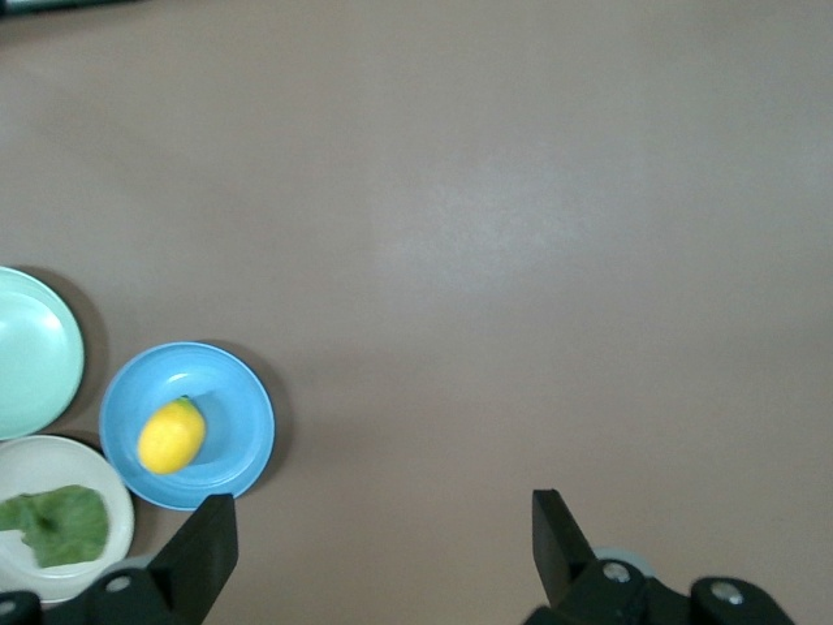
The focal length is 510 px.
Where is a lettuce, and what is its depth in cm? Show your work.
Pixel: (57, 526)
Endpoints: (49, 490), (60, 565)
Apparent span = √((60 - 49)² + (565 - 490)²) = 76 px
True span ≈ 9.2 cm
Distance = focal length · true span / apparent span = 510 · 9.2 / 76 = 61.7 cm
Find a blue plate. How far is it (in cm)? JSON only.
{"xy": [245, 423], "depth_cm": 59.9}
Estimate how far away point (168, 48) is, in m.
0.571
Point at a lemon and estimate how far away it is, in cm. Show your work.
Pixel: (168, 436)
Endpoints: (144, 465), (198, 411)
Apparent span = √((198 - 144)² + (465 - 411)²) = 76 px
True span ≈ 8.0 cm
Distance = focal length · true span / apparent span = 510 · 8.0 / 76 = 53.7 cm
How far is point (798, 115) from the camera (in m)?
0.590
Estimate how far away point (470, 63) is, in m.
0.578
